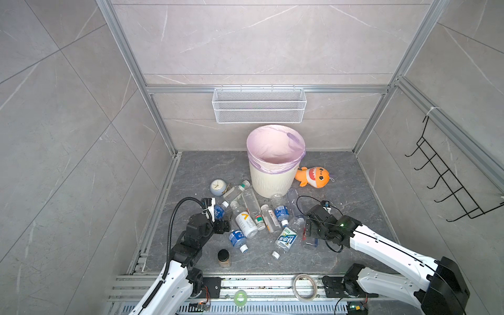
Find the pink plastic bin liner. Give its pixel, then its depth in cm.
(272, 149), 102.9 cm
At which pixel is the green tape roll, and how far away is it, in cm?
(240, 297), 74.1 cm
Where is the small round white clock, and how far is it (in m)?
(218, 186), 1.008 m
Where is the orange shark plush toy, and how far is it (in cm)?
(317, 177), 99.1 cm
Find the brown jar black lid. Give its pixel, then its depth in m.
(224, 261), 0.732 m
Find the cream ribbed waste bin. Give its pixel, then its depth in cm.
(264, 183), 90.0 cm
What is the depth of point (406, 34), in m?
0.776
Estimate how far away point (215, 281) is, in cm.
76.4
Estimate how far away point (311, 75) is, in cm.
89.6
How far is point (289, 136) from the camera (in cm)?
94.4
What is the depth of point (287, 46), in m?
0.798
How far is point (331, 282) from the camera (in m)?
0.760
